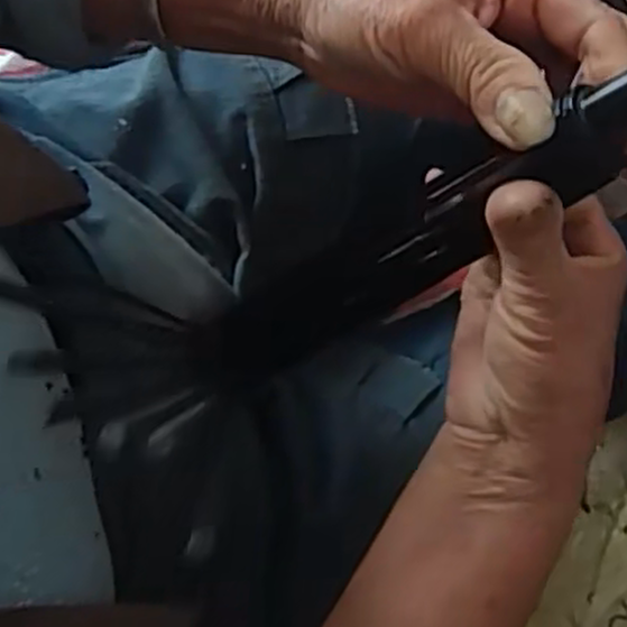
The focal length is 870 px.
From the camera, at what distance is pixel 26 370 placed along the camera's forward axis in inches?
11.70

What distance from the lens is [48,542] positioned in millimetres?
273

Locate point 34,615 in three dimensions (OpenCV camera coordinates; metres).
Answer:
(-0.066, 0.071, 0.248)

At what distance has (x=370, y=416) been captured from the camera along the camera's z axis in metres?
0.518

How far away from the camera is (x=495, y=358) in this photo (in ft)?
0.984

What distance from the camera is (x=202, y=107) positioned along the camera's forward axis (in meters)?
0.508

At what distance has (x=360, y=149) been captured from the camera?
0.505 meters

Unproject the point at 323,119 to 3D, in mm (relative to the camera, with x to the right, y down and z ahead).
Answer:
(6, -115, 504)

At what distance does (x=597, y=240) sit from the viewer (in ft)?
1.013

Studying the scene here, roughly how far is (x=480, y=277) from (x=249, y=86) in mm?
216

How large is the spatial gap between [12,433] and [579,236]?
195 millimetres

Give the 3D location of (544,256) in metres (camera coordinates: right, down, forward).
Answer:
(0.075, -0.019, 0.275)

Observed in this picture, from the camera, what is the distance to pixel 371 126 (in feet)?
1.652

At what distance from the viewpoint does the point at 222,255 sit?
0.504 m
